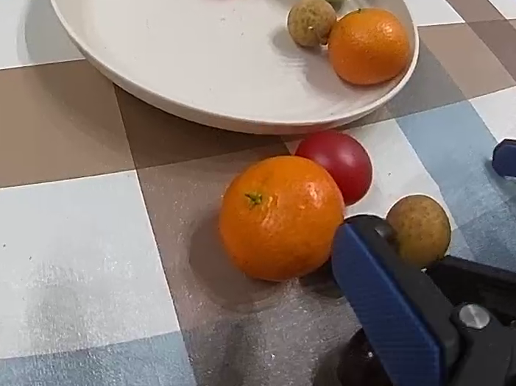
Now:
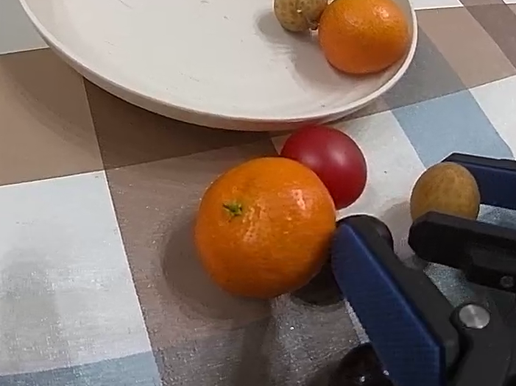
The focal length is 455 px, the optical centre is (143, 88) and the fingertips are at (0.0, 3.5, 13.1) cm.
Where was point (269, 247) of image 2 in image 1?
[283, 231]
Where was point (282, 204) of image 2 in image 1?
[296, 194]
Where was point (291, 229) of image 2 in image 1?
[304, 216]
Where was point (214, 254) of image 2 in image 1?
[235, 239]
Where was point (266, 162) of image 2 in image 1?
[281, 160]
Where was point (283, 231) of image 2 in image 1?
[297, 218]
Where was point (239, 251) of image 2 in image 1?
[257, 235]
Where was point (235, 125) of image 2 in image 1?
[253, 128]
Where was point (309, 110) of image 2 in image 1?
[320, 116]
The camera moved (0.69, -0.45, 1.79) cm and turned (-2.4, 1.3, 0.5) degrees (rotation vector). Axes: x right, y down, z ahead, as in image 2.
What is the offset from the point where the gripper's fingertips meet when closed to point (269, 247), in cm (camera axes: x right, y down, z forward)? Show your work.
Match in image 1: (283, 231)
Lens distortion: large, but it has little effect on this depth
Corrected for the turn = (283, 231) rotated by (2.4, -1.3, -0.5) degrees = (271, 208)
Parallax in y = 208 − 247 = -39 px
Pixels from centre = 208 − 88 = 120 px
Depth = (focal length × move down − pixels from centre × move ahead) ÷ parallax = (455 × (-0.45) − 120 × 1.79) ÷ (-39) = (-204.75 − 214.8) ÷ (-39) = -419.55 ÷ (-39) = 10.8 cm
Right of the camera ≈ 3.2 cm
Down from the camera ≈ 4.1 cm
Offset = (right, down, depth) − fingertips = (3.2, 4.1, 10.8) − (0.0, 3.5, 13.1) = (3.2, 0.6, -2.3) cm
Between the fingers? maybe
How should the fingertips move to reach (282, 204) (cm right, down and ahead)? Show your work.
Match in image 1: (296, 194)
Lens distortion: large, but it has little effect on this depth
Corrected for the turn = (296, 194) rotated by (2.4, -1.3, -0.5) degrees = (284, 172)
Parallax in y = 172 − 204 = -32 px
Pixels from centre = 172 − 88 = 84 px
Depth = (focal length × move down − pixels from centre × move ahead) ÷ parallax = (455 × (-0.45) − 84 × 1.79) ÷ (-32) = (-204.75 − 150.36) ÷ (-32) = -355.11 ÷ (-32) = 11.1 cm
Right of the camera ≈ 3.6 cm
Down from the camera ≈ 3.0 cm
Offset = (right, down, depth) − fingertips = (3.6, 3.0, 11.1) − (0.0, 3.5, 13.1) = (3.6, -0.5, -2.0) cm
Between the fingers? maybe
